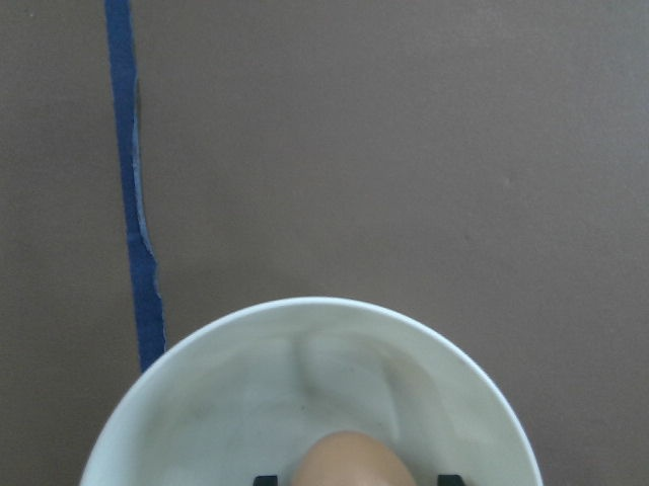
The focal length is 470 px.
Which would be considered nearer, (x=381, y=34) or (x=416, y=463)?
(x=416, y=463)

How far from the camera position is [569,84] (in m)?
0.19

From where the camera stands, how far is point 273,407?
0.537 ft

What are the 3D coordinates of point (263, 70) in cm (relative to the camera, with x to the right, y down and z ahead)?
(-2.4, -6.8, 18.3)

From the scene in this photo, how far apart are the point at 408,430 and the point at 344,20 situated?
0.16m

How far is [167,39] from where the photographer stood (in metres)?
0.18

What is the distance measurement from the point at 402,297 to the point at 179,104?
0.11 m

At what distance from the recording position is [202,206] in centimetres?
17.4

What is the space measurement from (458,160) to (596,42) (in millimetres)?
80

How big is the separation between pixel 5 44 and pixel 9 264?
85 mm

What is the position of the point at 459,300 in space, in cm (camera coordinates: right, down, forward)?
(5.0, 2.0, 17.6)

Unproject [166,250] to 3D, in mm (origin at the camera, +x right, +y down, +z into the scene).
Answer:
(-57, 2, 171)

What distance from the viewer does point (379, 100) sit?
184 millimetres

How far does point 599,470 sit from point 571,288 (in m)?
0.07

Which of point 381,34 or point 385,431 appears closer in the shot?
point 385,431

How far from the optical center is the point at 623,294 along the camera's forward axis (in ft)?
0.59

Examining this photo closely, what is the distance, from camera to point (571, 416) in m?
0.17

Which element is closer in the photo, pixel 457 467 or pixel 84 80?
pixel 457 467

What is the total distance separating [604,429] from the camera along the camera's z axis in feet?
0.57

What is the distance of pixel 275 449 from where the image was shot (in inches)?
6.42

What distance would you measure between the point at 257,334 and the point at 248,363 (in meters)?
0.01
